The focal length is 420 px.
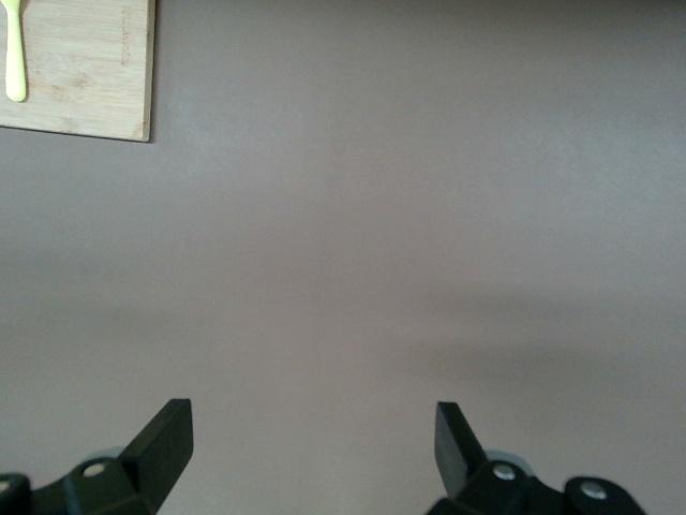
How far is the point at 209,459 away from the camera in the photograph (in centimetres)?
59.9

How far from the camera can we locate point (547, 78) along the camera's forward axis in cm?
50.7

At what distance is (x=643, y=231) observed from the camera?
1.738 feet

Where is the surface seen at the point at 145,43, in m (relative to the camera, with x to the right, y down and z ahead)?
(-0.246, -0.264, 0.504)

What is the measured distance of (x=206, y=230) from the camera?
55.0 cm

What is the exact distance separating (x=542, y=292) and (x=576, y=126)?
0.703 ft

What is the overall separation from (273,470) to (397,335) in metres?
0.270

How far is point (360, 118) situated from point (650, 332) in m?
0.476

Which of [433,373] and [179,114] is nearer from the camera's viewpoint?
[179,114]

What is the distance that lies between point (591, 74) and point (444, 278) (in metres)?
0.308

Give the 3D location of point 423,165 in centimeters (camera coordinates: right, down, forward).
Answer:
(9.9, -11.9, 52.8)

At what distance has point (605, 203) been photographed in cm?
52.6

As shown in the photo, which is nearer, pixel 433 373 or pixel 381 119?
pixel 381 119

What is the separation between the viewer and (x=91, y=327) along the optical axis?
575 millimetres

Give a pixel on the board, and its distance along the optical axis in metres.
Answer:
[74,70], 0.511 metres

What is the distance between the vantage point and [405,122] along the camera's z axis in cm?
52.1

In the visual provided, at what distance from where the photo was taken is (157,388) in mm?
585
